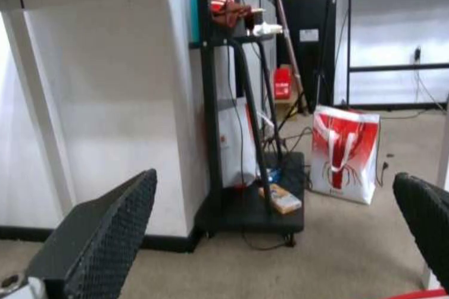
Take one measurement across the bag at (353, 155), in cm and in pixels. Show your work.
Physical size ≈ 26.9 cm
Endpoints: (312, 153), (376, 157)
Size in pixels = √((376 - 312)² + (157 - 153)²) = 64 px
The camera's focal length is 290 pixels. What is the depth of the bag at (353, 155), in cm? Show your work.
Depth = focal length × physical size / size in pixels = 290 × 26.9 / 64 = 121.9 cm
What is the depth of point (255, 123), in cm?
103.6
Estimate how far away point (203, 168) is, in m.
1.166
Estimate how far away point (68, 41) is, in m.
0.912
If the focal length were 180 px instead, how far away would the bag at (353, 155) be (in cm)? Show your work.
Depth = focal length × physical size / size in pixels = 180 × 26.9 / 64 = 75.7 cm
